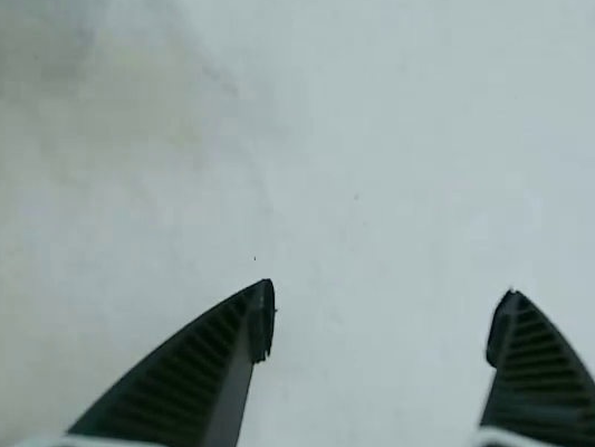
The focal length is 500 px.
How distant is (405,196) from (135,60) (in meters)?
0.12

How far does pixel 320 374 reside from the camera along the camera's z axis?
243mm

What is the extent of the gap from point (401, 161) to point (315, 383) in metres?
0.11

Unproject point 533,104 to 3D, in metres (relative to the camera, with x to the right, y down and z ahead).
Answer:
(0.099, -0.050, 0.212)

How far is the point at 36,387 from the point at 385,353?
0.544 feet

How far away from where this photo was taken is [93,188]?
214 mm

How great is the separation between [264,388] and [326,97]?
14.0cm

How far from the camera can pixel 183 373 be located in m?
0.10

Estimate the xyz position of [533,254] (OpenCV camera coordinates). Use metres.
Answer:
(0.108, 0.014, 0.230)

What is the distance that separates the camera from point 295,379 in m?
0.24

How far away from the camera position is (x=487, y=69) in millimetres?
208

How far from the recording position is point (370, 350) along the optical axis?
241 mm

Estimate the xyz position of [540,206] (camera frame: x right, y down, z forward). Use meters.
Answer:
(0.108, -0.008, 0.224)

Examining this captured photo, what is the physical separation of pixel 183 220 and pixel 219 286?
0.112ft

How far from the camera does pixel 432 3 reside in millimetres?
200

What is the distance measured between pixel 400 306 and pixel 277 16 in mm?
138

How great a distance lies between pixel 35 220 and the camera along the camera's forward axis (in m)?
0.22

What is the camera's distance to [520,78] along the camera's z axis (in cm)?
20.9
